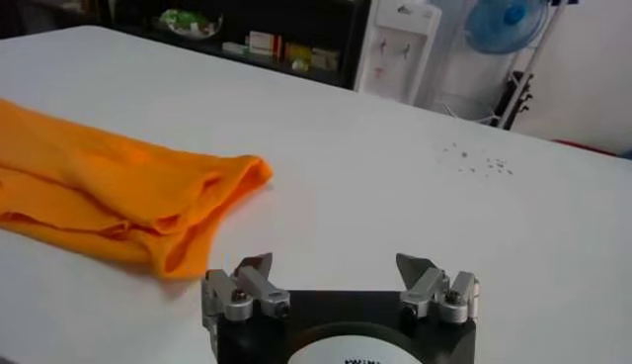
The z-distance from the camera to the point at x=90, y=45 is sixty-five centimetres.
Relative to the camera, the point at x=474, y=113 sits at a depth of one hundred eighty-three centimetres.
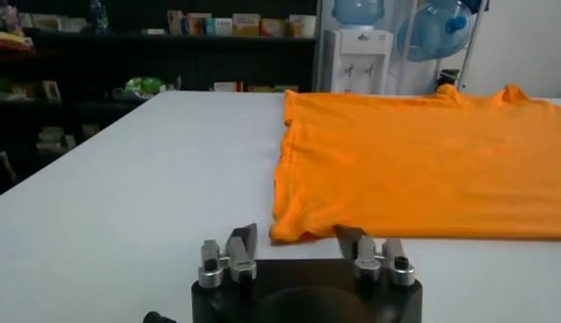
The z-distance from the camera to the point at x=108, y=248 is twenty-one centimetres.
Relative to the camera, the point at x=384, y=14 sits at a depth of one hundred fifty-four centimetres.
